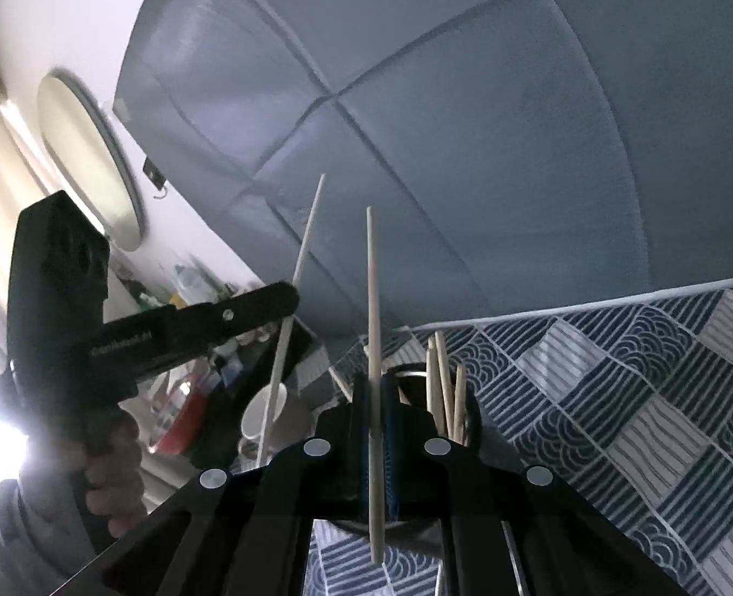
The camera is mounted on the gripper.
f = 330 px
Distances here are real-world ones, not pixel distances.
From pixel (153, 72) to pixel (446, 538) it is 0.554 m.
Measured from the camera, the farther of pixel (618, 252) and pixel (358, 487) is pixel (618, 252).
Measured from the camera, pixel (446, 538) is 0.052 m away.
